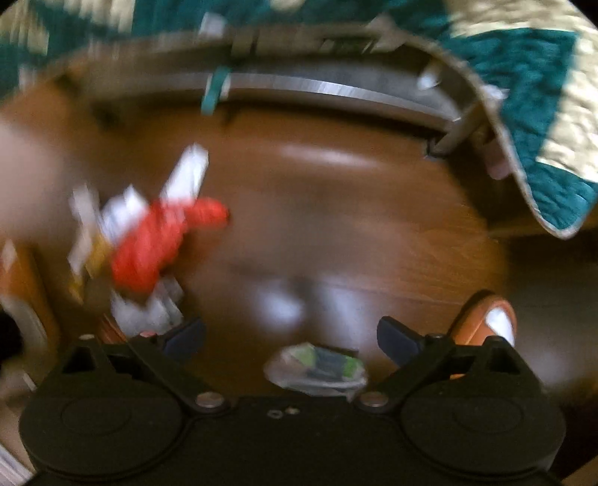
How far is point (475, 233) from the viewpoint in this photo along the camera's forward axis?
1.141 feet

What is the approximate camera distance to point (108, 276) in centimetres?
36.1

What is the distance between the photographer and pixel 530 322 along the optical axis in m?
0.332

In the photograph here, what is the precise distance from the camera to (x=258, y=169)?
368 mm

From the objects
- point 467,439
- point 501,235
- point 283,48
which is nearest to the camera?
point 467,439

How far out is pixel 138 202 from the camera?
331 millimetres

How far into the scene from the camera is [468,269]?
1.130 feet

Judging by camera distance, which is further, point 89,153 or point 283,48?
point 89,153

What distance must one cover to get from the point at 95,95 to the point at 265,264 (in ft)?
1.232

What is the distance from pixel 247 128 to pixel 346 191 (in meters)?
0.172

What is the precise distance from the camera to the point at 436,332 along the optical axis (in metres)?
0.340

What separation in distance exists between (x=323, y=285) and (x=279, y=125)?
0.237 meters

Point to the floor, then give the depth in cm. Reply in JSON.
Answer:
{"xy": [328, 157], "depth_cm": 36.5}

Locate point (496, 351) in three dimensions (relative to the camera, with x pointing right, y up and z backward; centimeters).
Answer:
(6.9, -3.3, -7.3)

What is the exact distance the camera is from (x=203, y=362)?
34.8 cm

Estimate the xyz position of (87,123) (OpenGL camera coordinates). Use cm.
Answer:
(-42.2, 26.7, -39.3)

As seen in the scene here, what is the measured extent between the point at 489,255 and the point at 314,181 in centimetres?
28.4

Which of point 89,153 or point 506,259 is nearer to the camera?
point 506,259
